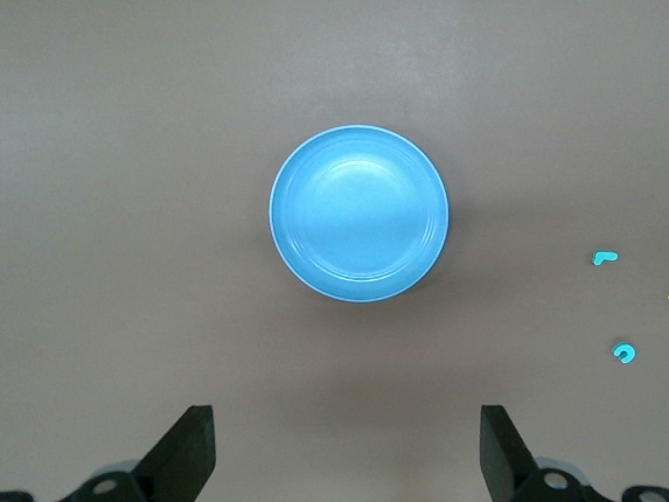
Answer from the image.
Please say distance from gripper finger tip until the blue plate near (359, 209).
36.2 cm

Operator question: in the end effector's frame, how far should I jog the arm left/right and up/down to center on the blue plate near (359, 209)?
left 1.1 cm and up 7.1 cm

